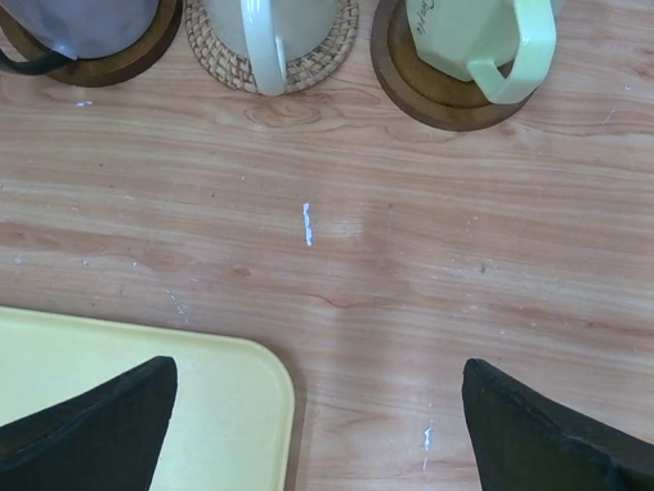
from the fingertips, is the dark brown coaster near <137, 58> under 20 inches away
Yes
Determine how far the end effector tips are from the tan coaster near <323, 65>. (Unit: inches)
8.9 inches
